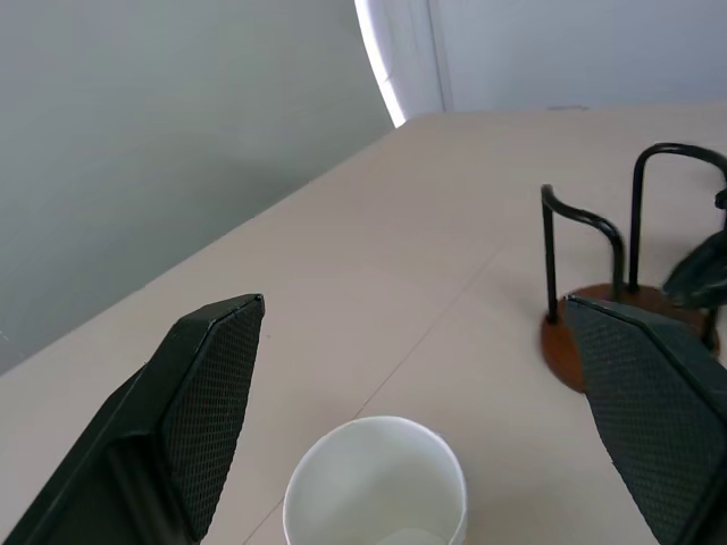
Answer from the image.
camera-to-surface at 159,528 distance (centimeters): 6.2
the surface at 159,528 to the surface at 486,344 dist (centimeters): 30.8
the surface at 646,471 depth value (centimeters): 7.4
estimated depth of the surface at 384,140 (centimeters): 88.3
the surface at 486,344 observed depth (centimeters): 34.4
camera proximity the surface at 374,501 vs the surface at 456,107: surface at 374,501
the surface at 669,501 depth value (centimeters): 6.8
